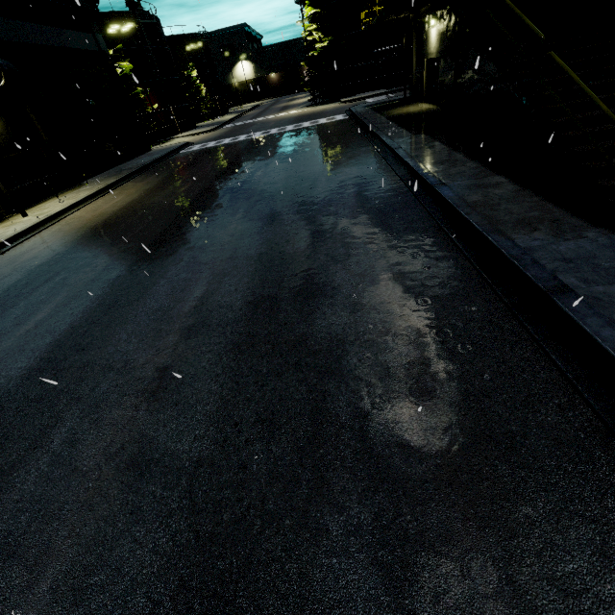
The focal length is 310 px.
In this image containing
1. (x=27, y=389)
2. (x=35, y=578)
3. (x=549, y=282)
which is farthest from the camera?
(x=27, y=389)

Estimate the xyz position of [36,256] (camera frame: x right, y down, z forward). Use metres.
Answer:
(-9.21, -1.75, 10.47)

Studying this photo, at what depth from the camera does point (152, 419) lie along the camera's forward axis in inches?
158

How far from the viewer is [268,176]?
13.5 meters

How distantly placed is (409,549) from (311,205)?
8.72 m

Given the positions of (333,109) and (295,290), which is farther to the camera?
(333,109)

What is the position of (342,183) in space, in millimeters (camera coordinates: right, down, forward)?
(1227, -4354, 10758)

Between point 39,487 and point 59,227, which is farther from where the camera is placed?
point 59,227

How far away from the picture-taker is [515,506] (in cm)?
259

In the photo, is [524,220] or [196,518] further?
[524,220]

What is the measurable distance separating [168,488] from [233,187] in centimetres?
1212

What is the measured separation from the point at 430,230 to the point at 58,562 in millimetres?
7584

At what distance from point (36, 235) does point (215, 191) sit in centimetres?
754

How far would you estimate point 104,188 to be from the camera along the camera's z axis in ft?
57.6

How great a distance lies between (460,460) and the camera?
295cm

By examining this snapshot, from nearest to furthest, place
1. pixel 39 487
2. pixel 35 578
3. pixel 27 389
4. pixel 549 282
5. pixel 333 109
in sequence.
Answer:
pixel 35 578, pixel 39 487, pixel 549 282, pixel 27 389, pixel 333 109

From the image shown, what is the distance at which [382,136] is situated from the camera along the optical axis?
14.4m

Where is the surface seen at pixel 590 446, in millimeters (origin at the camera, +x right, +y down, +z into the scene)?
(2617, 1284, 2844)

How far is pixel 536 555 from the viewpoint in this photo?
7.63 feet

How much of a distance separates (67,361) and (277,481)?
455cm

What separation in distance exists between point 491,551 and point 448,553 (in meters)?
0.33

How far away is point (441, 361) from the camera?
12.8ft

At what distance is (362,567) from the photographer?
2.45 m
